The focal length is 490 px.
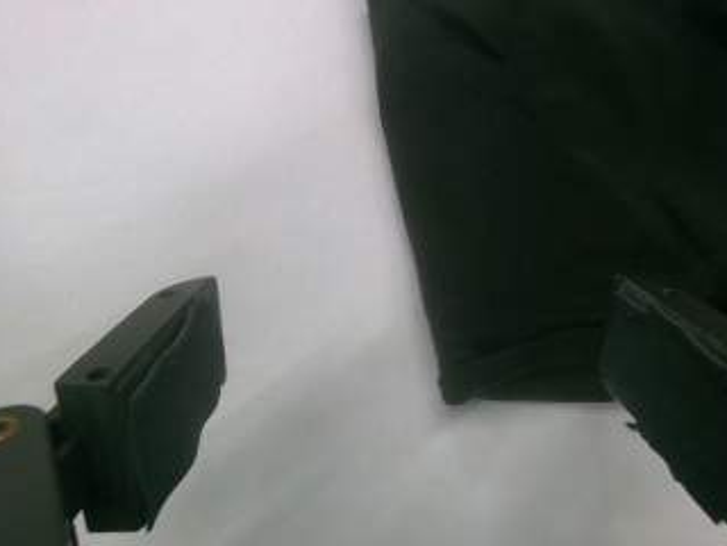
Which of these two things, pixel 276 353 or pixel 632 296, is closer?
pixel 632 296

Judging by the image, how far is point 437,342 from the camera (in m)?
0.140

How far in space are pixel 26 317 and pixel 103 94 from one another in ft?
0.300

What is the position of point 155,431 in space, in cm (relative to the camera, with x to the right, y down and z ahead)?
(-2.9, 2.2, 6.9)

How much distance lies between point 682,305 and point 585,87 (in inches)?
5.74

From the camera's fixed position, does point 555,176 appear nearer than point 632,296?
No

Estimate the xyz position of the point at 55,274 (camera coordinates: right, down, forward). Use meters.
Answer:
(-0.091, 0.000, 0.144)

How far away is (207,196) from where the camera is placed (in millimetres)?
162

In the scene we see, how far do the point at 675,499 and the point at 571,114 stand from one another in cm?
13.3

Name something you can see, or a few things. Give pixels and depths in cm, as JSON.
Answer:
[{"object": "cloth", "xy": [516, 376], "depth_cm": 13.3}]

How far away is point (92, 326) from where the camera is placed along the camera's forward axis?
137 millimetres

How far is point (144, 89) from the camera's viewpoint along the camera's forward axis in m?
0.185

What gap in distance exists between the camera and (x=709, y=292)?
0.145 meters

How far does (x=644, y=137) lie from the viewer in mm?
184

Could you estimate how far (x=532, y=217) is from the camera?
160 millimetres

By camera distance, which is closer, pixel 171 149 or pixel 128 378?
pixel 128 378

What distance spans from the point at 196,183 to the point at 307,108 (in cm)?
5.2

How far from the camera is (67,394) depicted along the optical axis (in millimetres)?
61
